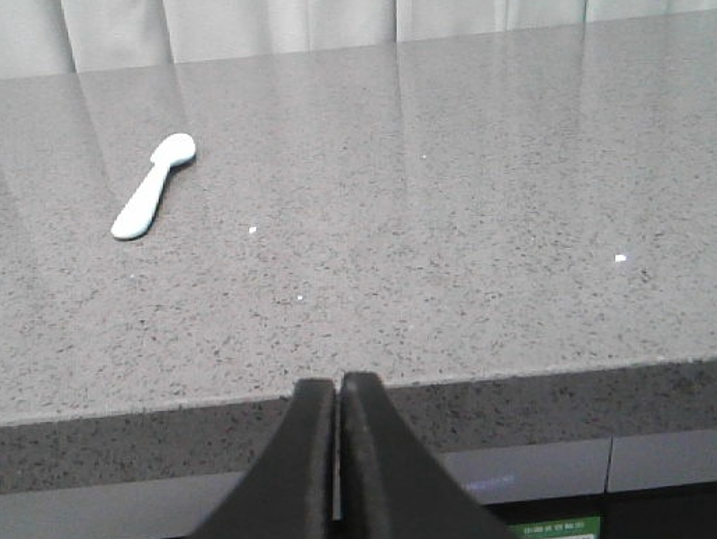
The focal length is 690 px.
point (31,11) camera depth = 79.6 cm.
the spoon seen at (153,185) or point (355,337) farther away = The spoon seen at (153,185).
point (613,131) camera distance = 50.8 cm.
